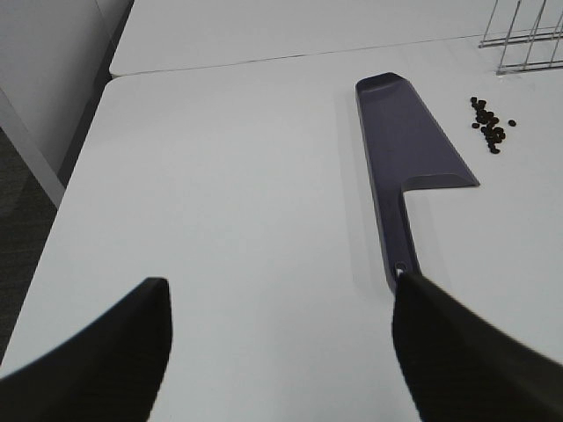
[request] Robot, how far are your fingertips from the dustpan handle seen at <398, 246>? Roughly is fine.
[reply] 34 centimeters away.
